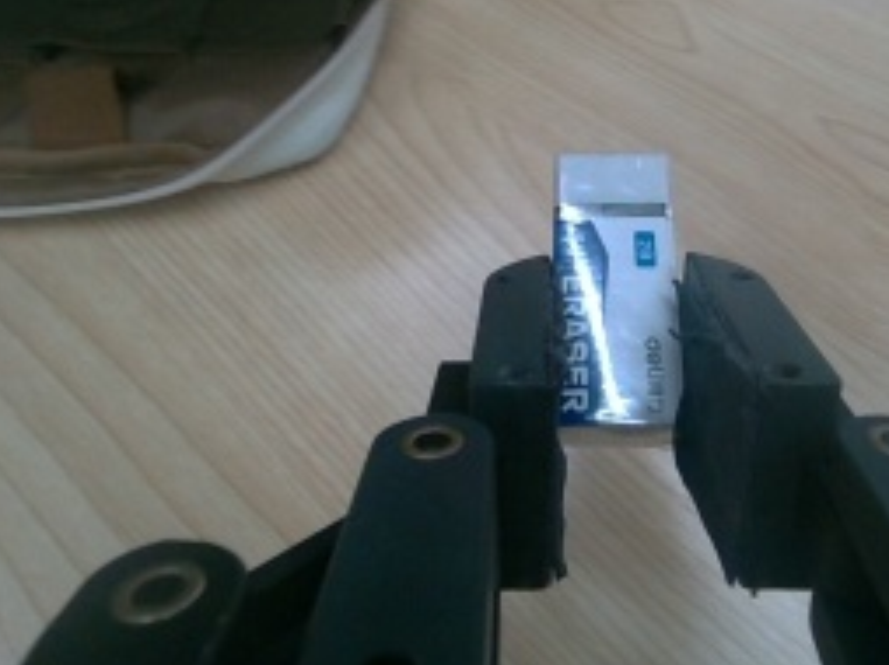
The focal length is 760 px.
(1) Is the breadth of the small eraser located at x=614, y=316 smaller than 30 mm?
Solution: Yes
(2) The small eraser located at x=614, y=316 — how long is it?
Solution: Roughly 3.6 cm
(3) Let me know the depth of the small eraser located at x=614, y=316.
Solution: Roughly 9.0 cm
